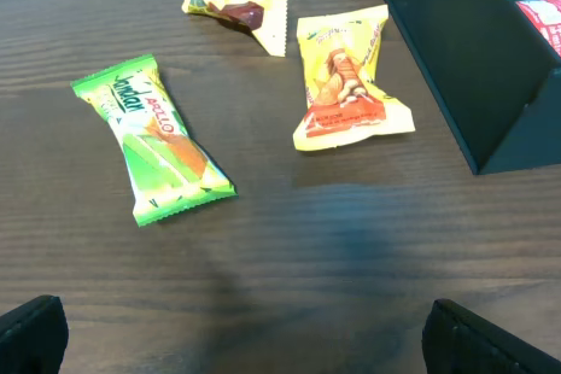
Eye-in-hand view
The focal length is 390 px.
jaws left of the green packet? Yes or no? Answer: No.
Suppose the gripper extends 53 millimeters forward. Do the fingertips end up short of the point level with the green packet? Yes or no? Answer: Yes.
